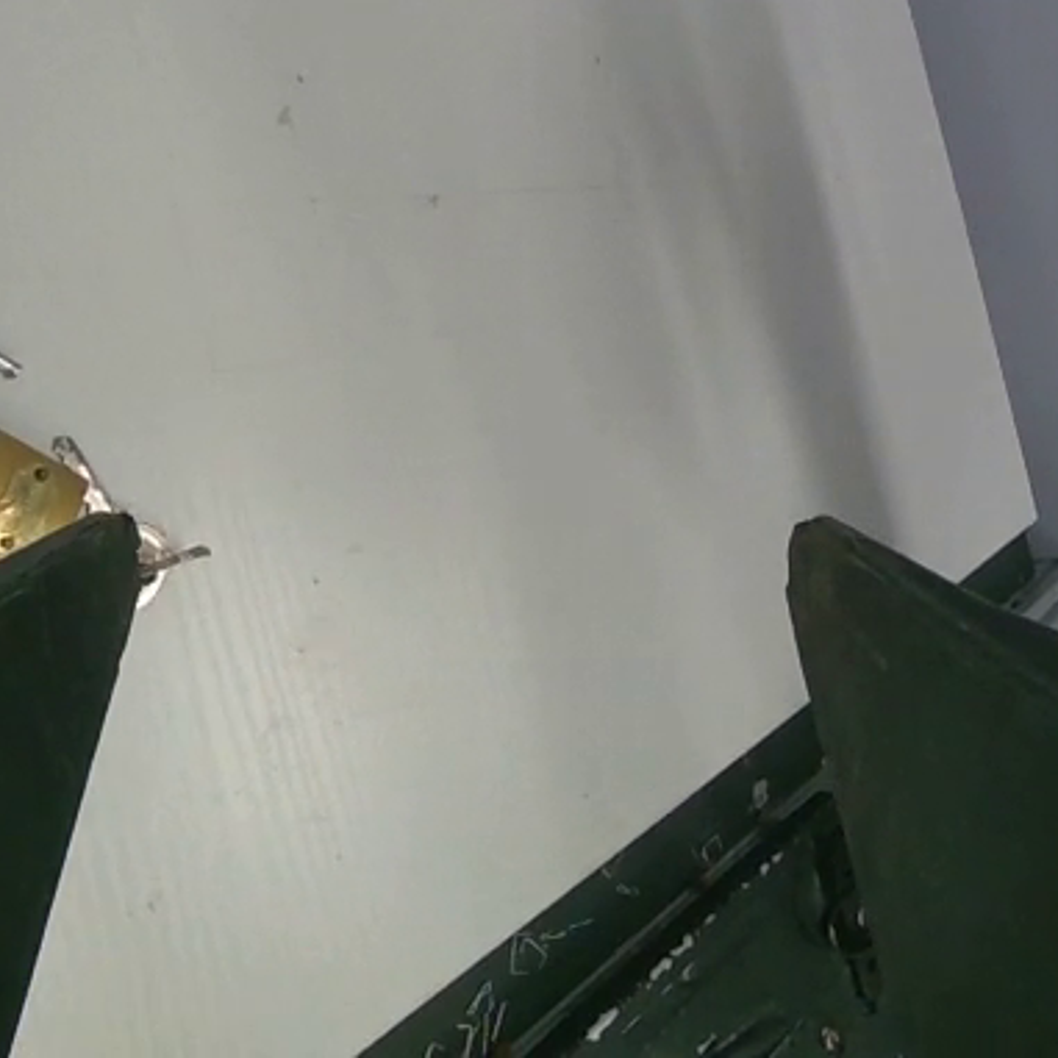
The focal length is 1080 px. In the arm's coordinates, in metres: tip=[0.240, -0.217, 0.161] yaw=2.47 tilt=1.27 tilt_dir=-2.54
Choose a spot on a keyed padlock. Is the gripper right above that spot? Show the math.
Keyed padlock: at (18, 495)
Spot straight below the gripper: (22, 610)
Error right in the image ≈ -0.009 m
Error up in the image ≈ 0.025 m
Image right, in the arm's axes = (cos(yaw), sin(yaw)) = (cos(2.47), sin(2.47)) = (-0.783, 0.622)
Image up, in the arm's axes = (-sin(yaw), cos(yaw)) = (-0.622, -0.783)
Move = error right · image right + error up · image up = -0.009 · (-0.783, 0.622) + 0.025 · (-0.622, -0.783) = (-0.009, -0.025) m
New position = tip + move = (0.240, -0.217) + (-0.009, -0.025) = (0.231, -0.242) m
Length of the move = √((-0.009)² + (-0.025)²) = 0.027 m
Lined up (within 0.02 m)? 0.027 ≥ 0.02, so no
